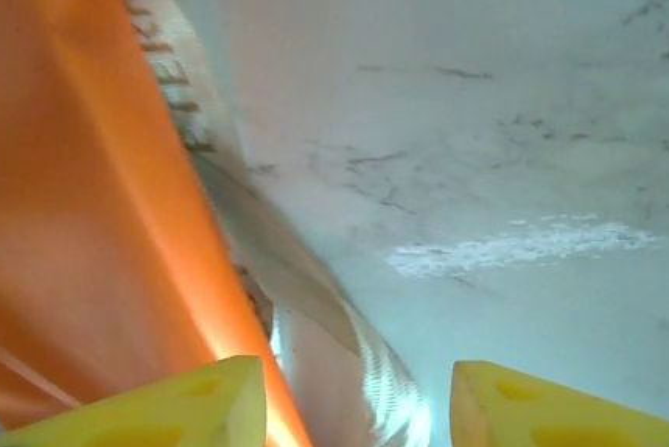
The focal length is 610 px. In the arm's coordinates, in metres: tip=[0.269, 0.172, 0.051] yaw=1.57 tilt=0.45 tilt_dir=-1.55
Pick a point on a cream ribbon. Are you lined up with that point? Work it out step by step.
Cream ribbon: pixel (394, 405)
Going straight down, the gripper lands at: (445, 251)
Offset right in the picture ≈ -0.009 m
Offset up in the picture ≈ -0.046 m
Picture right, in the arm's axes = (cos(yaw), sin(yaw)) = (cos(1.57), sin(1.57)) = (0.001, 1.000)
Picture up, in the arm's axes = (-sin(yaw), cos(yaw)) = (-1.000, 0.001)
Move = offset right * picture right + offset up * picture up = -0.009 * (0.001, 1.000) + (-0.046) * (-1.000, 0.001) = (0.046, -0.009) m
Target = tip + move = (0.269, 0.172) + (0.046, -0.009) = (0.315, 0.163) m
Distance to move = sqrt(0.046^2 + (-0.009)^2) = 0.047 m
Lined up (within 0.02 m)? 0.047 >= 0.02, so no
